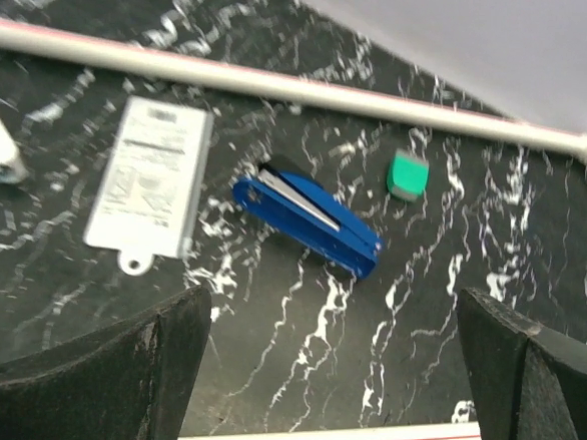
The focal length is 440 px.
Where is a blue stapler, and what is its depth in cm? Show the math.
Position in the image: (309, 221)
Endpoints: (246, 175), (376, 254)
Size in pixels = √((376 - 246)² + (254 - 175)²) = 152 px
True size ≈ 14.2 cm
Depth = focal length × true size / size in pixels = 440 × 14.2 / 152 = 41.1 cm
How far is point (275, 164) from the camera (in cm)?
43.0
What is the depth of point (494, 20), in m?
0.568
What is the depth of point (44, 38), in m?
0.416
